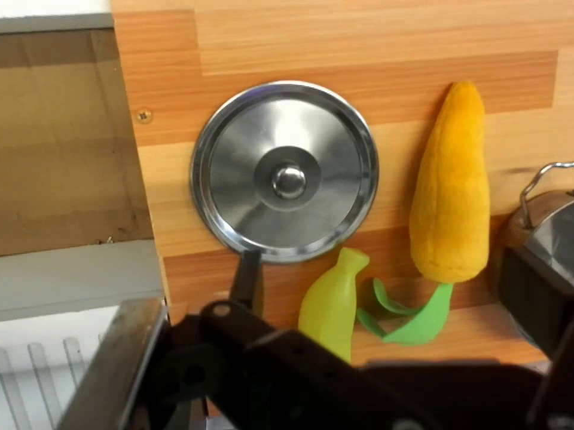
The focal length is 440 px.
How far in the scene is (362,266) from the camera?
243 mm

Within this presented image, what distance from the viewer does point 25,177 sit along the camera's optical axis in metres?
0.32

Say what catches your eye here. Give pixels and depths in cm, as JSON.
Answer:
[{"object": "banana", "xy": [328, 302], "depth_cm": 24.1}, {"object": "metal lid", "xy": [287, 178], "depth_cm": 23.4}]

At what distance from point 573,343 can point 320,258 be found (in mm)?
169

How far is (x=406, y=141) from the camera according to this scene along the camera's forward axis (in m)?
0.24

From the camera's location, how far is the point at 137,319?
109 millimetres

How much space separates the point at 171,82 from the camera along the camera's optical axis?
0.22 meters

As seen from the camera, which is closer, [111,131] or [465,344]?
[465,344]

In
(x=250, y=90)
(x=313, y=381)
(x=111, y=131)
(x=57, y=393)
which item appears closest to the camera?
(x=313, y=381)

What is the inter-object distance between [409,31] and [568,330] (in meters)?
0.17

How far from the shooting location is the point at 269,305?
26.0 centimetres

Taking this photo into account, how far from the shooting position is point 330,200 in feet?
0.79

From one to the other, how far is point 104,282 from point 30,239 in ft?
0.33

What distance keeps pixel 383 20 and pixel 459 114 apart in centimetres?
6.1

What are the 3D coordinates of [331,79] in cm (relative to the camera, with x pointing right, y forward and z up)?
(2.3, 22.3, 6.9)

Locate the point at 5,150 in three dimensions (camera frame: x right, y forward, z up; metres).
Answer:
(-0.193, 0.313, 0.045)

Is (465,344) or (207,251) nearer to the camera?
(207,251)

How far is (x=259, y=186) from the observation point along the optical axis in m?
0.23
